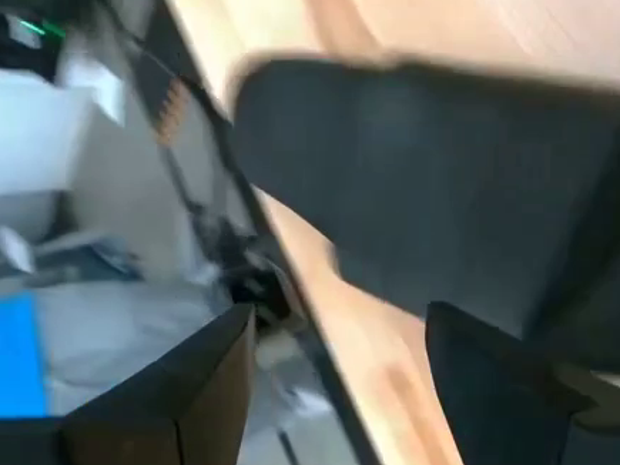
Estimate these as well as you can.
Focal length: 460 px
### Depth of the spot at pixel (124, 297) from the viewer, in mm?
731

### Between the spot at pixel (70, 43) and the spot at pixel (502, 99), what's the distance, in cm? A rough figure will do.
58

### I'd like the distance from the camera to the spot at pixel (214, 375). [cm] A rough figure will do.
7

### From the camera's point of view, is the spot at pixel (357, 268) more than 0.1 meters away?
Yes.

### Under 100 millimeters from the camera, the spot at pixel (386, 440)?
No.

